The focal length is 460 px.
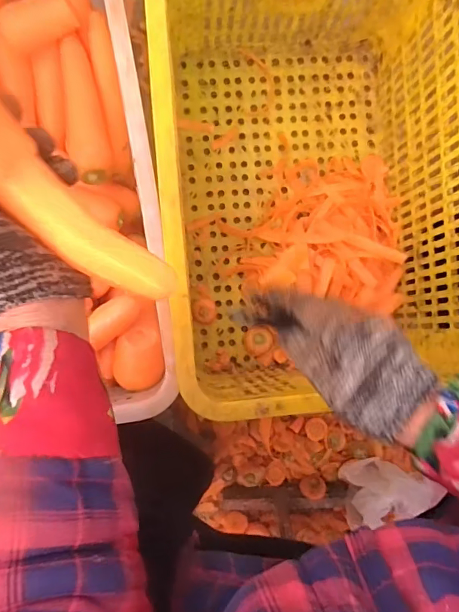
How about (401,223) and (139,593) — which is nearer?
(139,593)

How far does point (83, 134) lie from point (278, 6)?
1.218 ft

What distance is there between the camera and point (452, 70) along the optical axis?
0.58 metres

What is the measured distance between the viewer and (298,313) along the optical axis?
1.094 feet

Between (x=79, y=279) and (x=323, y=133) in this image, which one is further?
(x=323, y=133)

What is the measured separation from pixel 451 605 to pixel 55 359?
0.762 ft

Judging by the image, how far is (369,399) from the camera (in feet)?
0.97

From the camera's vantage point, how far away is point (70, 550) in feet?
0.77

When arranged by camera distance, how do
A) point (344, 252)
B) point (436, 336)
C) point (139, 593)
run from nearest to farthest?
point (139, 593), point (436, 336), point (344, 252)

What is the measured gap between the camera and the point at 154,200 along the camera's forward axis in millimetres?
452

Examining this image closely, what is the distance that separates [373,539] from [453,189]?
466 millimetres

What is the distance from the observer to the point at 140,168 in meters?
0.46

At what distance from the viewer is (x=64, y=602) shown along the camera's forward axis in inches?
8.78

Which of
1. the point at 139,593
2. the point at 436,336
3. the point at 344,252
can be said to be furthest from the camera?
the point at 344,252

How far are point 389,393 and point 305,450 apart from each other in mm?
469

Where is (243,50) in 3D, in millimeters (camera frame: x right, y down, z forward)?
(21, -389, 755)

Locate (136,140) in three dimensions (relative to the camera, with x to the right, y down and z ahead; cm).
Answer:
(-8.9, -15.6, 45.7)

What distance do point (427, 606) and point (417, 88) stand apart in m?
0.64

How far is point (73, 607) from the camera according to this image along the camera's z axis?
224 mm

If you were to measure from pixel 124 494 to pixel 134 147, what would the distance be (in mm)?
324

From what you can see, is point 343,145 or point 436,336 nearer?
point 436,336

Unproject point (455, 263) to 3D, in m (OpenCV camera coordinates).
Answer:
(0.277, -0.049, 0.584)

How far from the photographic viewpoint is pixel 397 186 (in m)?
0.74
